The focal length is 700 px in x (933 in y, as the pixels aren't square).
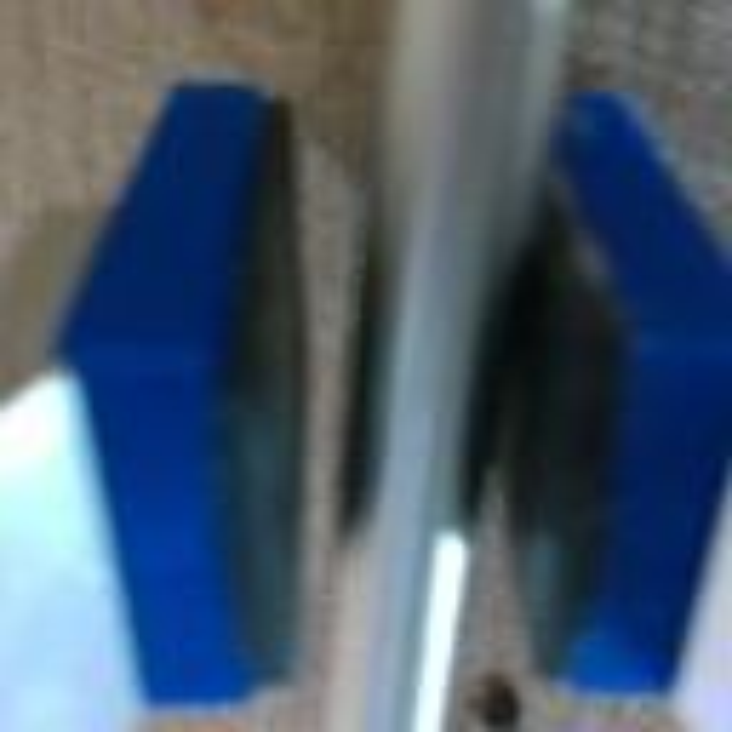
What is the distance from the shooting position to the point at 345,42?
0.316ft

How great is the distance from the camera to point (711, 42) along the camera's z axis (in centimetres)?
9.1

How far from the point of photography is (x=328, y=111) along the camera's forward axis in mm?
100

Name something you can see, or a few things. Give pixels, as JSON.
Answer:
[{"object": "silvery bar handle", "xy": [454, 288]}]

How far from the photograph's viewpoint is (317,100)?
100 millimetres

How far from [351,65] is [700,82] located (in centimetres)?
4.6

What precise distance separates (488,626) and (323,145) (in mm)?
65

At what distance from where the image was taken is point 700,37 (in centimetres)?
9.1

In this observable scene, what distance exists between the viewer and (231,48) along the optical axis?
0.100 m

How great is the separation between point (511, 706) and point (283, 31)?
90 mm

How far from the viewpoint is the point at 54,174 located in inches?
4.39

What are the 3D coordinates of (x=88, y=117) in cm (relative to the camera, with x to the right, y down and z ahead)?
(-4.2, -2.8, 10.8)

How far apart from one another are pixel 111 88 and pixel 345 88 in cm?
3.6

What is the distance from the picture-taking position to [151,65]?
10.4 cm

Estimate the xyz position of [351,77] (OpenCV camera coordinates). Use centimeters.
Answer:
(-0.2, -3.0, 9.8)
